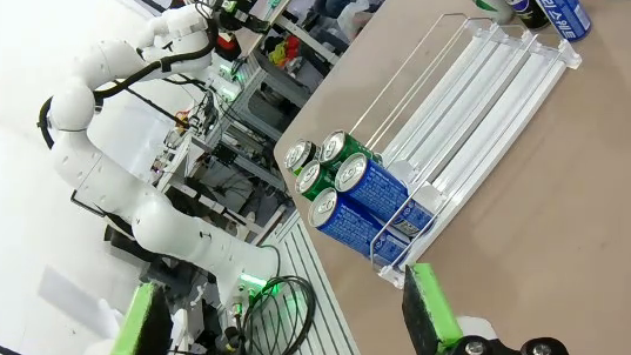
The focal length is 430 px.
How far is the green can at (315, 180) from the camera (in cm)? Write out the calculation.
True size ≈ 4.6 cm
Endpoints: (304, 196), (325, 167)
Size in the image = sqrt((325 - 304)^2 + (196 - 167)^2) = 36 px
Distance = focal length * true size / size in the image = 430 * 4.6 / 36 = 54.9 cm
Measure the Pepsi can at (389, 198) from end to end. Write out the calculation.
True size ≈ 13.1 cm
Endpoints: (341, 166), (428, 224)
Size in the image = sqrt((428 - 341)^2 + (224 - 166)^2) = 105 px
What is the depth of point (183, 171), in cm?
286.7
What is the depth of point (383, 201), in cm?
48.5
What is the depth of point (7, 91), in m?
3.56
